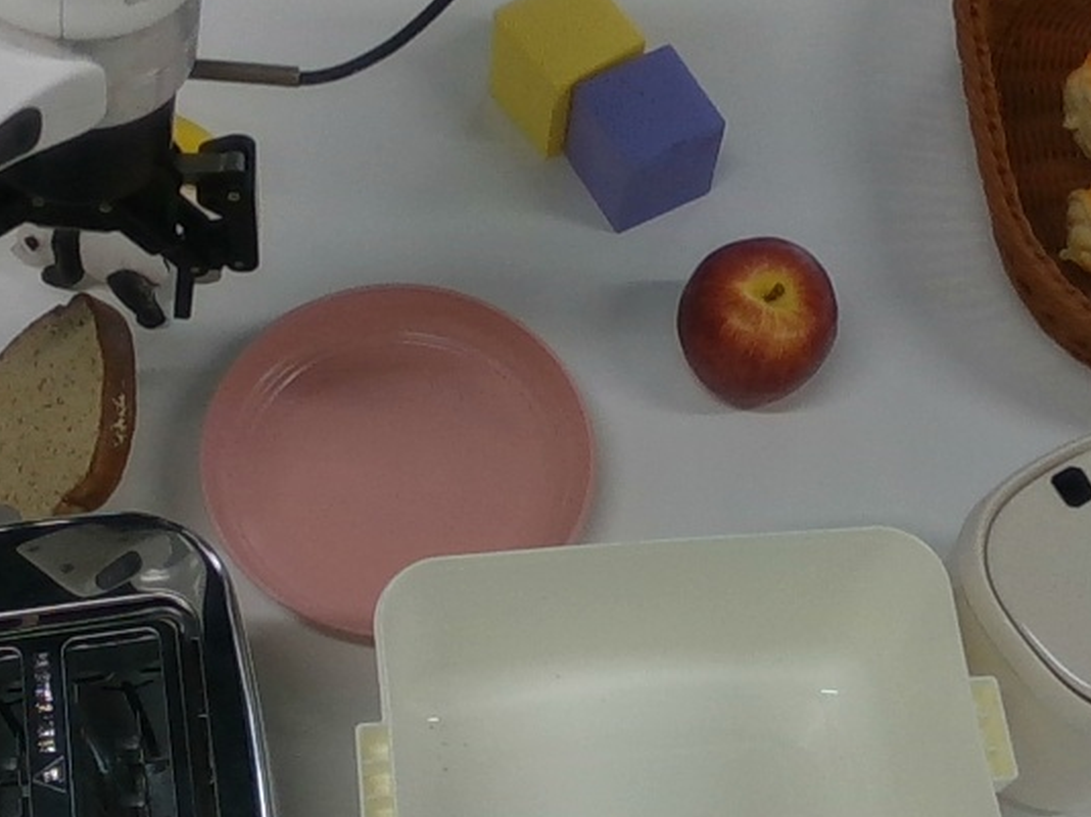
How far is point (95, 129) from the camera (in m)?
0.649
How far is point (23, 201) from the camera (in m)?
0.709
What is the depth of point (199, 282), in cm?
78.9
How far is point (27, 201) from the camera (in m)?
0.709
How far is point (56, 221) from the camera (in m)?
0.737
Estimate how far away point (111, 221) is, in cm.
72.4
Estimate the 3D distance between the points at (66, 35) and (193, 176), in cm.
13.5
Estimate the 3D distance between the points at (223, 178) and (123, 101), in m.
0.098
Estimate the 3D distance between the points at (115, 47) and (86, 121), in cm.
3.4
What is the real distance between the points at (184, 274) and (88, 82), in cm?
17.3
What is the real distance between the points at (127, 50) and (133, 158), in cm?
7.4
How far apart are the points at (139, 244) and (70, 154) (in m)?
0.088
